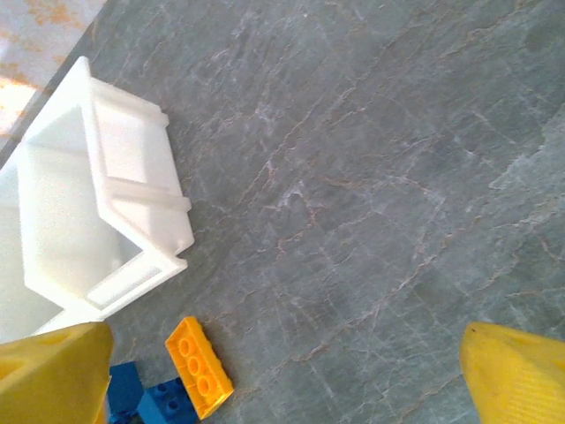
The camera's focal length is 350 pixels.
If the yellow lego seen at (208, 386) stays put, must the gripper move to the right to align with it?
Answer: No
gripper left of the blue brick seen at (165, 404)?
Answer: No
